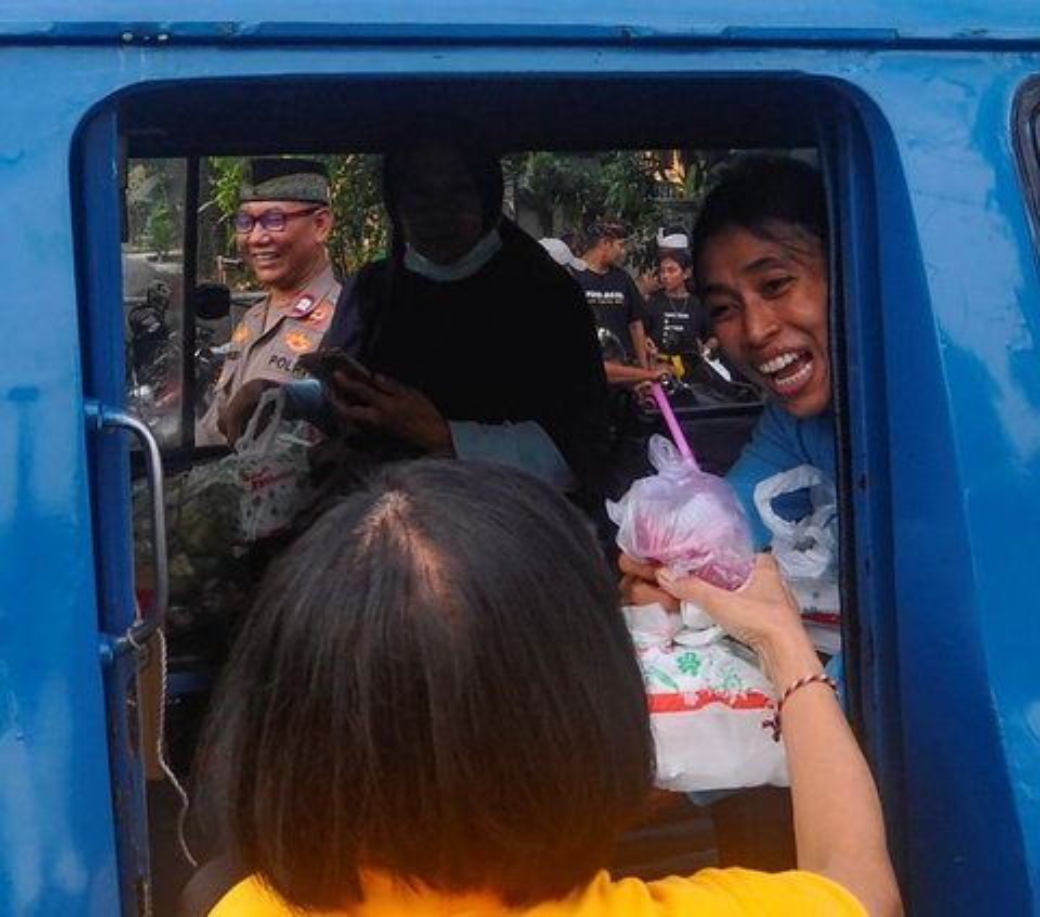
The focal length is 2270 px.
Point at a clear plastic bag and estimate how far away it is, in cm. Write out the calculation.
Position in the image: (807, 549)
Edges: (791, 469), (830, 653)
Apparent size = √((830 − 791)² + (653 − 469)²) = 188 px
True size ≈ 20.4 cm
Distance from the camera = focal length × true size / apparent size = 2270 × 20.4 / 188 = 246.3 cm
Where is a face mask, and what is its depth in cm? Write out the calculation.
Position in the image: (458, 265)
Edges: (412, 272), (501, 246)
Apparent size = √((501 − 412)² + (272 − 246)²) = 93 px
True size ≈ 12.8 cm
Distance from the camera = focal length × true size / apparent size = 2270 × 12.8 / 93 = 312.4 cm
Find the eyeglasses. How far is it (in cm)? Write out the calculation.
Position in the image: (269, 220)
Edges: (235, 226), (323, 209)
Apparent size = √((323 − 235)² + (226 − 209)²) = 90 px
True size ≈ 16.8 cm
Distance from the camera = focal length × true size / apparent size = 2270 × 16.8 / 90 = 423.7 cm
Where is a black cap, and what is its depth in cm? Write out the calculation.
Position in the image: (287, 181)
Edges: (248, 181), (328, 183)
Apparent size = √((328 − 248)² + (183 − 181)²) = 80 px
True size ≈ 14.1 cm
Distance from the camera = focal length × true size / apparent size = 2270 × 14.1 / 80 = 400.1 cm
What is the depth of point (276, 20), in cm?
213.3
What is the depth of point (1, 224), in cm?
209.0
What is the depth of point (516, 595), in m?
1.930
